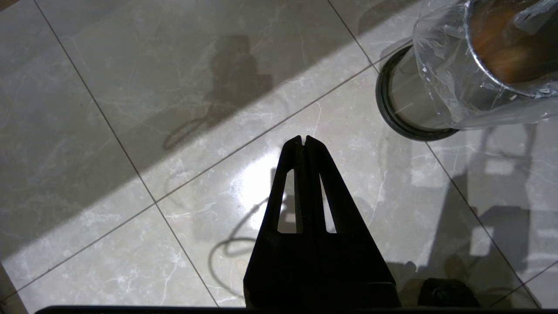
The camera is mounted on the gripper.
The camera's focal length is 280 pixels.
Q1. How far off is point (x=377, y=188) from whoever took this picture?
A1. 66.3 centimetres

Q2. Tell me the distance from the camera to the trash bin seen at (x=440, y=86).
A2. 43.0 centimetres

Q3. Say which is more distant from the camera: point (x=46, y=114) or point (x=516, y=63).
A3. point (x=46, y=114)

